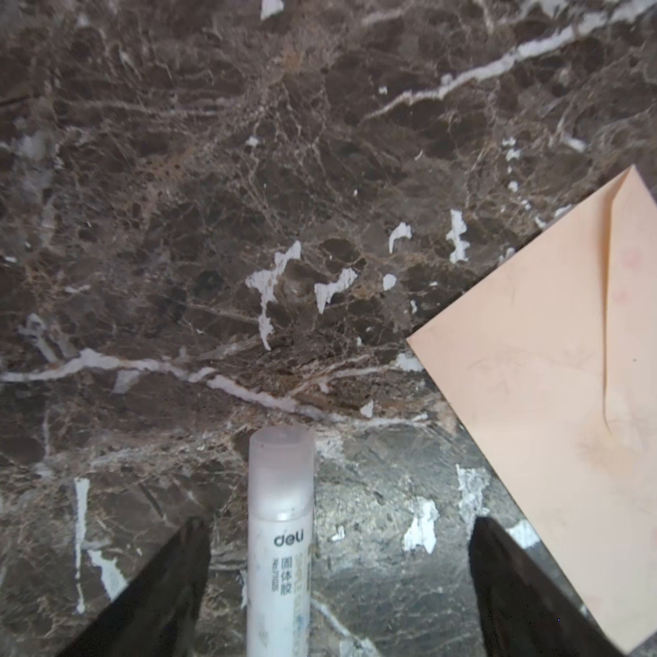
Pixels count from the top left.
lateral and vertical TCP move to the envelope at (591, 370) = right: 108 mm, up: 4 mm
forward reach from the gripper tips to the envelope at (591, 370) = 67 mm
